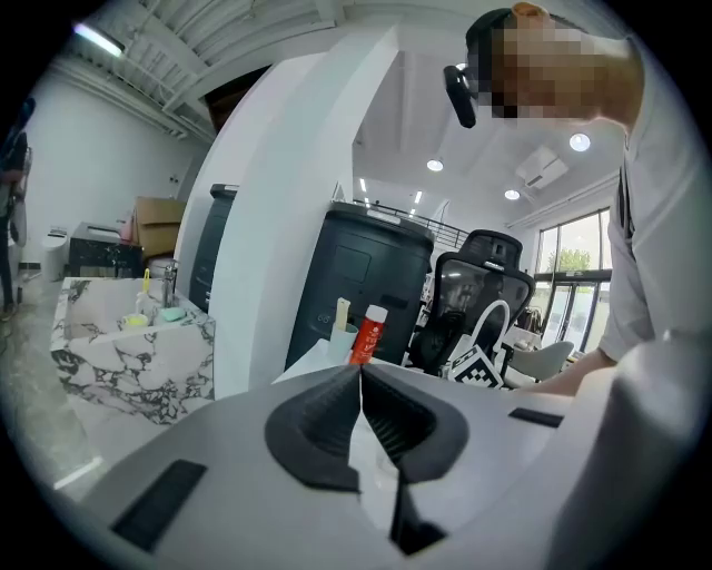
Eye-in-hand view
deeper of point (343, 156) and the red bottle at (368, 331)	Point (343, 156)
deeper of point (409, 183) and point (442, 297)	Point (409, 183)
deeper of point (346, 419) and point (423, 394)	Point (346, 419)
deeper of point (326, 136) and point (494, 228)	Point (494, 228)
true distance the red bottle at (368, 331) to point (409, 183)	6789 millimeters
point (442, 297) distance from point (423, 394)	850 millimeters
point (494, 228) distance from point (326, 136)	7707 millimeters
point (346, 419) to point (343, 156) dist	754 millimeters
